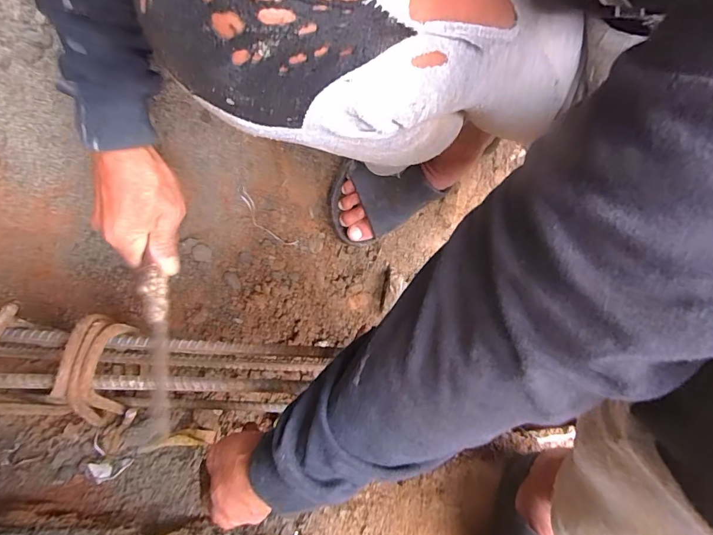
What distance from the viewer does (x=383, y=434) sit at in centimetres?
20.9

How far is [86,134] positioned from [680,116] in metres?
0.381

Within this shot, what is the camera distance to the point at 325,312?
58.4 cm

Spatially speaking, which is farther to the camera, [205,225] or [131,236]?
[205,225]

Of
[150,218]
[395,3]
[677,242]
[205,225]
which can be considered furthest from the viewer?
[205,225]

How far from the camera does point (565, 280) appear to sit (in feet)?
0.419

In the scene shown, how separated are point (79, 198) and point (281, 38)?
0.484m

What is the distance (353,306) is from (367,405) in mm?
379

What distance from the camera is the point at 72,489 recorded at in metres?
0.464

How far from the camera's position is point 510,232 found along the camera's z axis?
0.500 feet

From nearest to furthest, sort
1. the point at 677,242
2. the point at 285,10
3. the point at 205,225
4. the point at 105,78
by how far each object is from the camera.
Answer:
the point at 677,242 → the point at 285,10 → the point at 105,78 → the point at 205,225

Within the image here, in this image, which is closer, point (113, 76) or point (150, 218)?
point (113, 76)

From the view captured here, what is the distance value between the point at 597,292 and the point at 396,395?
0.338 feet

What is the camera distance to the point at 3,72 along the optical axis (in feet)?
1.435

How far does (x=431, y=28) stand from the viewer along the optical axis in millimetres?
180

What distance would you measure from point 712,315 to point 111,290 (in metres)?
0.607

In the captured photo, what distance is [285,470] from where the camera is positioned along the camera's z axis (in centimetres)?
25.6

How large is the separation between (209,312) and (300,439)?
0.348 metres

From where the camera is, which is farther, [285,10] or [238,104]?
[238,104]

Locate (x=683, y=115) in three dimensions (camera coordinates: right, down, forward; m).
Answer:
(0.073, -0.034, 0.097)

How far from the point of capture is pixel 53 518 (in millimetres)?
391

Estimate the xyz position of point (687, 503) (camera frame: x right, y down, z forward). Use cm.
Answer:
(11.7, 8.4, 15.4)

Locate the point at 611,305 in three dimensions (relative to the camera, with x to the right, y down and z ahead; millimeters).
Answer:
(71, 11, 120)
